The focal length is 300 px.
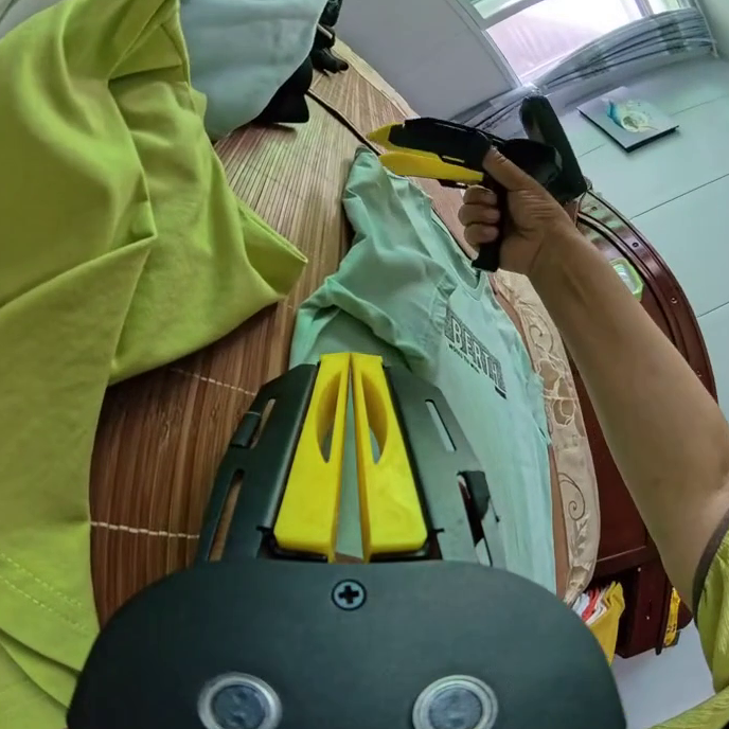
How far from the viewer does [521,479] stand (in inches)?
18.01

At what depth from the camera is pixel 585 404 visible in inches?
38.24

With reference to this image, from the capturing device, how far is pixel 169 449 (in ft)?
0.403

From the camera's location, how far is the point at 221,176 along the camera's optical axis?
149mm

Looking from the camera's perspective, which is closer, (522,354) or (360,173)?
(360,173)

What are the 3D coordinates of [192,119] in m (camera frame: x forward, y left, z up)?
(0.119, 0.099, 0.143)

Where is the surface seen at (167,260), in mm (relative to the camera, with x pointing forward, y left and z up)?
(117, 93, 50)

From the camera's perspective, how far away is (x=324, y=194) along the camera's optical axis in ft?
0.953

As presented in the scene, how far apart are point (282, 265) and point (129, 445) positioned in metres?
0.142

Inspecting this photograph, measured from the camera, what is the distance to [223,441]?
0.146 m

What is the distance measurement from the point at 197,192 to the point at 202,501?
164 millimetres

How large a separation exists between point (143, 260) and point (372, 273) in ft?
0.634

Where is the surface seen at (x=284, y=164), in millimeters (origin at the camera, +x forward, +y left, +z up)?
(257, 80, 204)

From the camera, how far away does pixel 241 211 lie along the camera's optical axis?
17.8 centimetres

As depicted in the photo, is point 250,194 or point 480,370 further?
point 480,370

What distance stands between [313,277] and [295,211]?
7.1 centimetres

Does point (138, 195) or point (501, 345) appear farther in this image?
point (501, 345)

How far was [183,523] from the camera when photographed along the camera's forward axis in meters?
0.115

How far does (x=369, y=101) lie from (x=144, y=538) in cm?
96.1

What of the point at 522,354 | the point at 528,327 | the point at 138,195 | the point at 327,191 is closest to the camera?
the point at 138,195

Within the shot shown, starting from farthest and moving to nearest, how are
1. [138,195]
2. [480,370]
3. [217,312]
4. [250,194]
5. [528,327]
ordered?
[528,327] > [480,370] > [250,194] > [217,312] > [138,195]

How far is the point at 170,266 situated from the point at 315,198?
20.4cm

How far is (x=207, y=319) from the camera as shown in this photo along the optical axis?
140 mm
